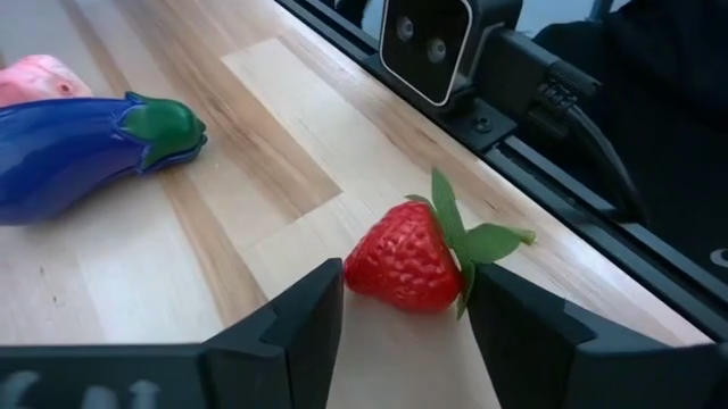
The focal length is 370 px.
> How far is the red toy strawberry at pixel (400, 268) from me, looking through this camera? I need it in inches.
4.1 in or so.
